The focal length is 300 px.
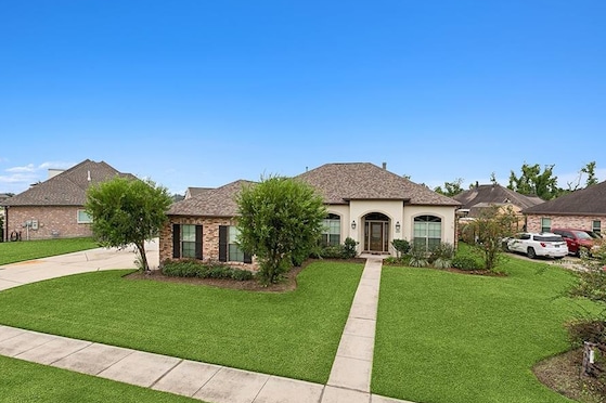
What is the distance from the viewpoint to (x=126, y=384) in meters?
5.18

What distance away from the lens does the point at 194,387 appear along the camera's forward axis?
16.8 ft

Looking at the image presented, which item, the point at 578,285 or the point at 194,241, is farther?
the point at 194,241

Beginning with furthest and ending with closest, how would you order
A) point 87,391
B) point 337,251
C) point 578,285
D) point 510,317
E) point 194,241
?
point 337,251 → point 194,241 → point 510,317 → point 578,285 → point 87,391

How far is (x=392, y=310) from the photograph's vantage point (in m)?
9.25

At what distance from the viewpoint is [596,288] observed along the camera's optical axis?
5.94 metres

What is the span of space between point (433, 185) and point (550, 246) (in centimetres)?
4039

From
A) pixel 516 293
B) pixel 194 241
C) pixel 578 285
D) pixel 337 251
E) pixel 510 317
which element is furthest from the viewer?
pixel 337 251

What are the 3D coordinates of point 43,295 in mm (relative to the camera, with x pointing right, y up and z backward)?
(-8945, -3241, -10042)

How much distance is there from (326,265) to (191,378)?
34.2 ft

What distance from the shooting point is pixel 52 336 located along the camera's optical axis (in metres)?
7.08

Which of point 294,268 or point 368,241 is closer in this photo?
point 294,268

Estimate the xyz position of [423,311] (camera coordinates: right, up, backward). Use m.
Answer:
(3.61, -3.32, -9.14)

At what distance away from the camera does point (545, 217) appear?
24852 millimetres

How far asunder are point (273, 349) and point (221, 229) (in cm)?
809

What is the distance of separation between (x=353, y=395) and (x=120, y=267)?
1426 cm

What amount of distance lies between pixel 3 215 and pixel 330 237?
27.4 meters

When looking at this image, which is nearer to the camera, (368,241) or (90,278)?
(90,278)

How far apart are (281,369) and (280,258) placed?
5.76 m

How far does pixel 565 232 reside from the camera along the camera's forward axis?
20.7 m

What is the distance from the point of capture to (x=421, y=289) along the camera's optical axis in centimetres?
1133

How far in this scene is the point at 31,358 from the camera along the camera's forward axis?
19.8 ft

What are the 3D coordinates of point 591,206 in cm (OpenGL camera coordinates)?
(2097, -38, -2256)
